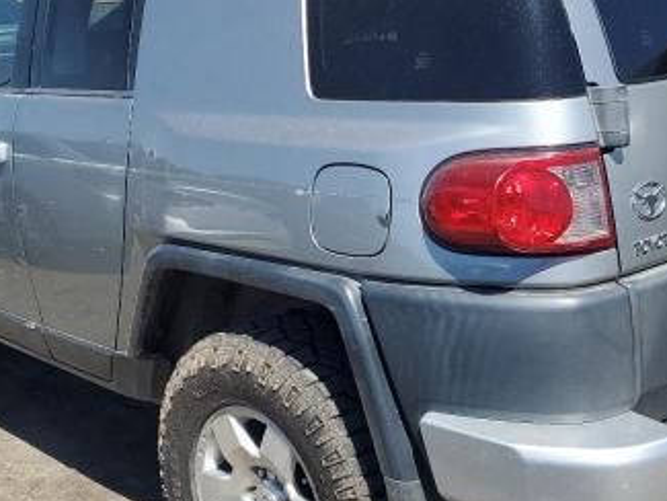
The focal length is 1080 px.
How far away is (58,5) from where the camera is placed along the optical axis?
3355 mm

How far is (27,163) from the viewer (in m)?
3.35

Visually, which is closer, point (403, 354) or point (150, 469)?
point (403, 354)

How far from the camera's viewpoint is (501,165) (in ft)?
7.01

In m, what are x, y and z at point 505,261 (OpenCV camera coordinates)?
(0.35, 0.02, 2.16)

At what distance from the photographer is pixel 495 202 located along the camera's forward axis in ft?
7.00

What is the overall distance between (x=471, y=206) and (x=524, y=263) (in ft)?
0.52

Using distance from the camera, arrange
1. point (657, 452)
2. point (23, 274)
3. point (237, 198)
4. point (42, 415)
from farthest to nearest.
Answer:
point (42, 415) → point (23, 274) → point (237, 198) → point (657, 452)

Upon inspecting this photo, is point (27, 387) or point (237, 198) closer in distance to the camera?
point (237, 198)

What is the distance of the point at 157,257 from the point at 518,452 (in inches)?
46.2

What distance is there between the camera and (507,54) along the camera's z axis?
2177 millimetres

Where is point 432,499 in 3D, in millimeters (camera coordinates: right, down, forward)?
(216, 545, 2350)

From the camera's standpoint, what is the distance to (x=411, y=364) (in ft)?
7.46

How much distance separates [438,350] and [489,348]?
0.38 feet

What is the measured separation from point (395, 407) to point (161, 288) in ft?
2.89

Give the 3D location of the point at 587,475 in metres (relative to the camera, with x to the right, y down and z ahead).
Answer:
(0.49, 0.44, 2.07)

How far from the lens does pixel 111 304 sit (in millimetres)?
3149

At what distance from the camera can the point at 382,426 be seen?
7.68ft

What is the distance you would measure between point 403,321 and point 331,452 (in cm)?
39

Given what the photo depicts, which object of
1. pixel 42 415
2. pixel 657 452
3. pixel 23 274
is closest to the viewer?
pixel 657 452

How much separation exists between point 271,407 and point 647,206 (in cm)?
99

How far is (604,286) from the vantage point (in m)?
2.17

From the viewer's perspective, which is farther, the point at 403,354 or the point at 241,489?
the point at 241,489
